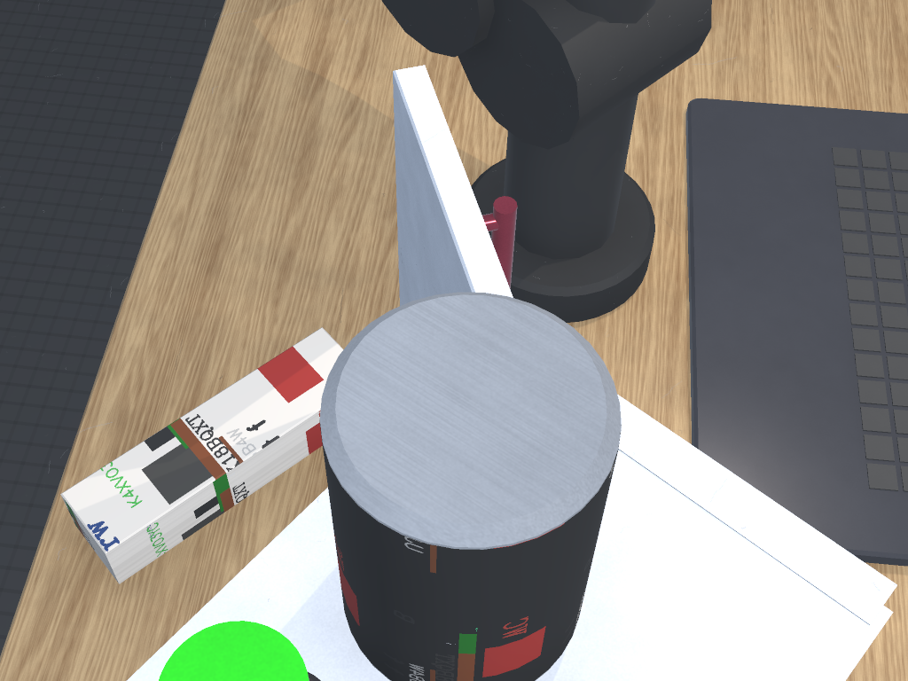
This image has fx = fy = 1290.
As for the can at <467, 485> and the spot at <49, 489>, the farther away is the spot at <49, 489>.
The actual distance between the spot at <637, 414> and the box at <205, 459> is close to 32.2 centimeters.
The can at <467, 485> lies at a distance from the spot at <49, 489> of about 126.1 centimeters.
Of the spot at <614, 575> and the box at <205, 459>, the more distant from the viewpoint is the box at <205, 459>.
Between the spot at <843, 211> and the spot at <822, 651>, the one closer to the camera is the spot at <822, 651>.
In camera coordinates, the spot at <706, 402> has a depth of 75.0 centimeters.
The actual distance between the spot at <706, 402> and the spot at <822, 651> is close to 36.4 centimeters.
